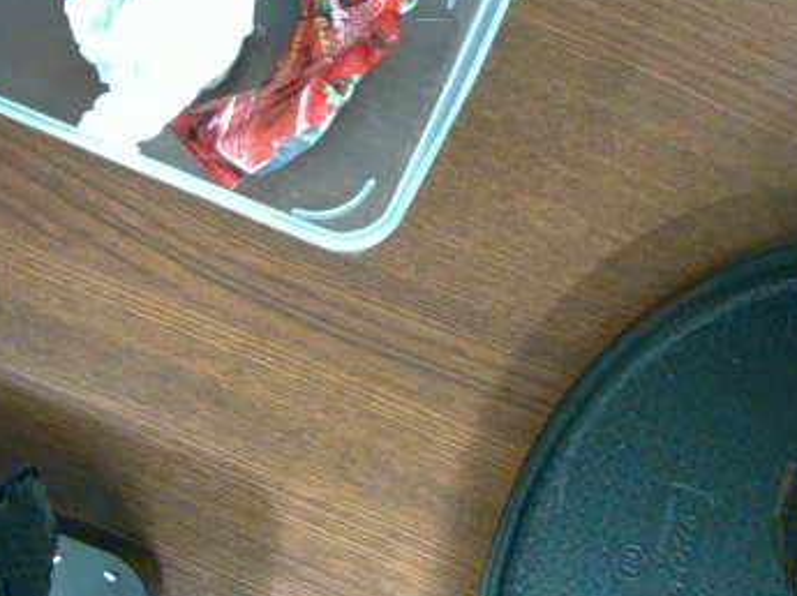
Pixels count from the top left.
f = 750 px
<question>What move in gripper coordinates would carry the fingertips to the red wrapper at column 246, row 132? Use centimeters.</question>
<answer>6.9 to the left, 2.1 down and 21.4 forward</answer>
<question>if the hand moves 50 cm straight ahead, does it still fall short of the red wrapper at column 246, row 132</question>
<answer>no</answer>
